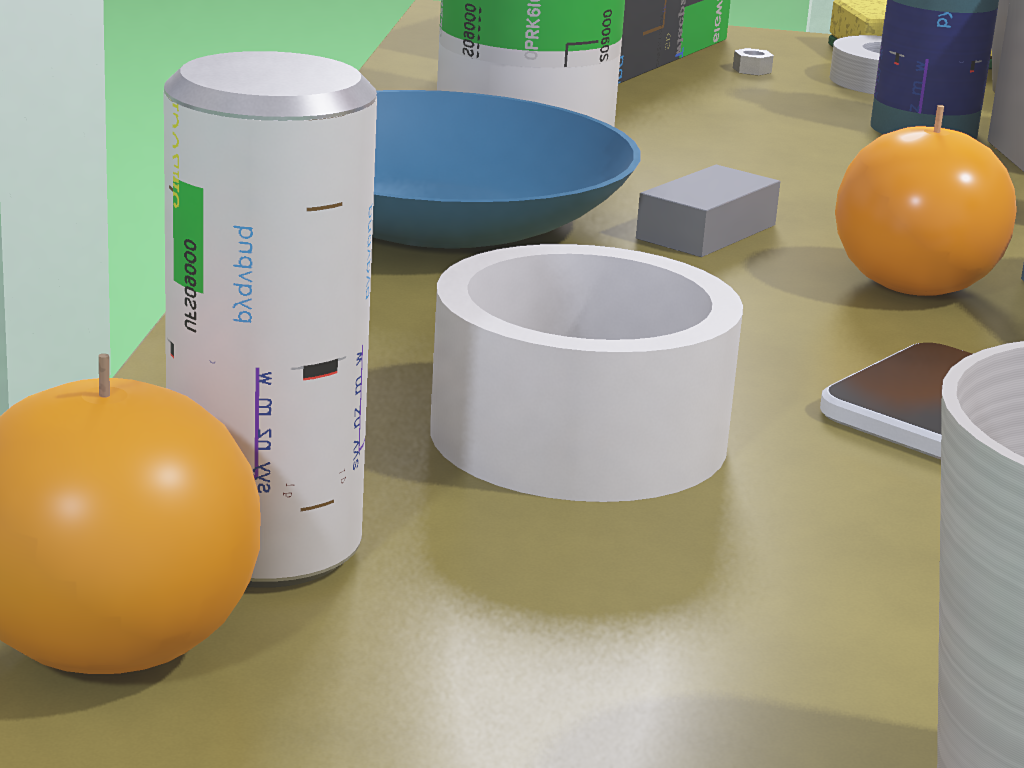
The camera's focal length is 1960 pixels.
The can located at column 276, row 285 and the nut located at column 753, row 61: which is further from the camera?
the nut

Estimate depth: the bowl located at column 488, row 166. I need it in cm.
86.4 cm

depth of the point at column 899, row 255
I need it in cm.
74.0 cm

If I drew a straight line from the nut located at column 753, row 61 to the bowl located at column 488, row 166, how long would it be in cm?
27.8 cm

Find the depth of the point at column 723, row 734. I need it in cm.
47.0 cm

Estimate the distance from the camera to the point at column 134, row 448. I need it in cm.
44.9 cm

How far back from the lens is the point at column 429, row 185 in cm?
84.9 cm

